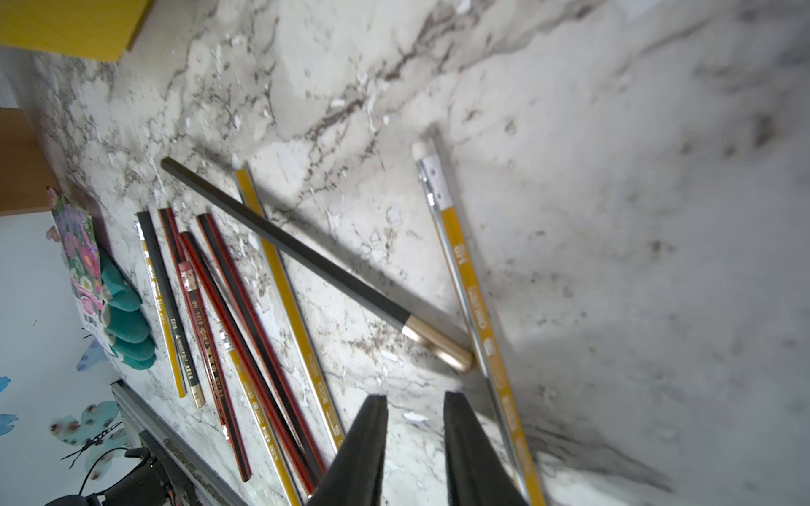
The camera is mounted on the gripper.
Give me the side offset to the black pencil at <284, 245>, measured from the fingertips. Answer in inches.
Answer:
left: 2.1
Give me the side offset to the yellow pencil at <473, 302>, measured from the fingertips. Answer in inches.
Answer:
right: 0.8
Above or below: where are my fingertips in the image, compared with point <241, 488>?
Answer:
above
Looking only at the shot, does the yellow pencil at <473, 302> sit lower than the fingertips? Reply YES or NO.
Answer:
NO
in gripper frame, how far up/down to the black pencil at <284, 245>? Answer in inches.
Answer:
up: 1.4
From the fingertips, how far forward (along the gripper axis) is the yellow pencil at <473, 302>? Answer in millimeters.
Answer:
8
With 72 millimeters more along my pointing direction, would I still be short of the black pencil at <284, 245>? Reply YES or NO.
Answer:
NO
